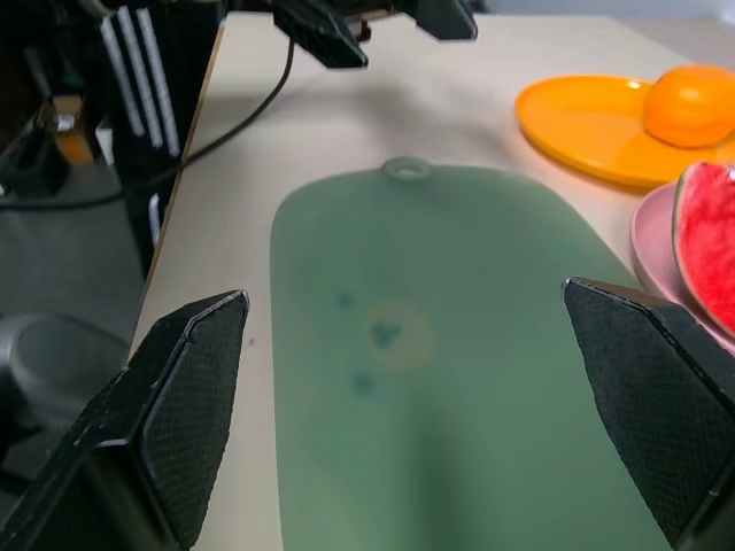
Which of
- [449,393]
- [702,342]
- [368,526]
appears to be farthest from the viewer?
[449,393]

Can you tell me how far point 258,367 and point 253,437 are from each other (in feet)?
0.118

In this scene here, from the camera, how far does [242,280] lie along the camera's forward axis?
264 mm

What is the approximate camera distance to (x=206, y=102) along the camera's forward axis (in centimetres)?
43.4

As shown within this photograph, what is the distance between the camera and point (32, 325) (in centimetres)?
37.2

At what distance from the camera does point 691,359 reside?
6.4 centimetres

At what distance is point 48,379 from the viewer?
1.156 ft

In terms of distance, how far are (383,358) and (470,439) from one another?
0.055 m

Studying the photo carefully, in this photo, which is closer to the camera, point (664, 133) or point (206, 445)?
point (206, 445)

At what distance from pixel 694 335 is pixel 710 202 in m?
0.216

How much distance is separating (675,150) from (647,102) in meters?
0.049

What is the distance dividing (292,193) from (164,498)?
27.9cm

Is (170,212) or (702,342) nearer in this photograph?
(702,342)

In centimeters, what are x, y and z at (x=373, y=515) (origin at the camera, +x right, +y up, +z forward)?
(0.4, -9.3, 17.3)

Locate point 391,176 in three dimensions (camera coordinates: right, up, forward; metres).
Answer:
(0.021, 0.073, 0.342)

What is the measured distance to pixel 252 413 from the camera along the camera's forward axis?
8.00 inches

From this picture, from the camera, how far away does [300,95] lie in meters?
0.447

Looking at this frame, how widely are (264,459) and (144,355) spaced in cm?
13.7

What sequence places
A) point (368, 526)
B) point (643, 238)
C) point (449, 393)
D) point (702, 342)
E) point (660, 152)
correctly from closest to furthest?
1. point (702, 342)
2. point (368, 526)
3. point (449, 393)
4. point (643, 238)
5. point (660, 152)

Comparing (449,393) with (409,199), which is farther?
(409,199)

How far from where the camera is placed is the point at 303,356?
0.225m

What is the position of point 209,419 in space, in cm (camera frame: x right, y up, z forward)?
(-2.6, -2.5, 7.6)

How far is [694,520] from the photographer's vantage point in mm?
62
